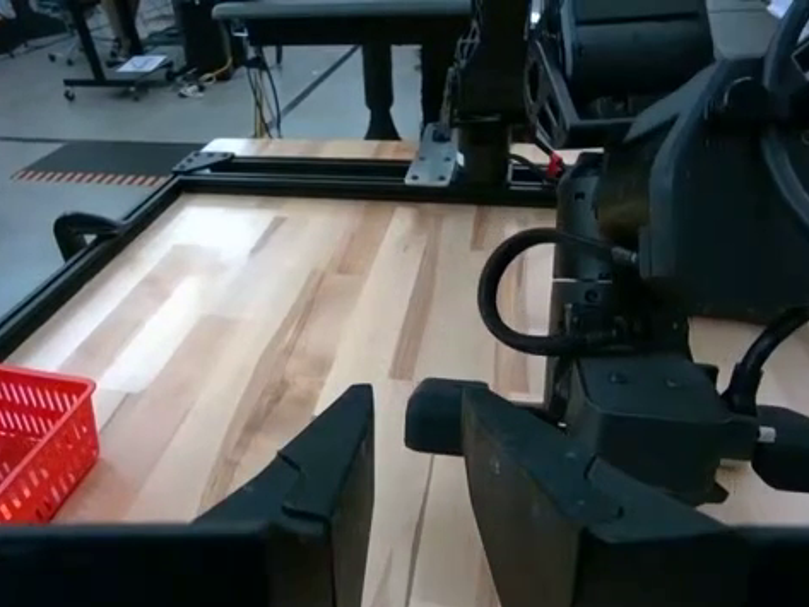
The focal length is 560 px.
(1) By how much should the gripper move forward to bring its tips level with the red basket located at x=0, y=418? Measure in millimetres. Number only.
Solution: 230
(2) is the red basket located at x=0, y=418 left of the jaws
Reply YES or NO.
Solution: YES
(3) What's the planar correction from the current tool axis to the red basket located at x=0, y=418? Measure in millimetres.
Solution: 262 to the left; 140 down
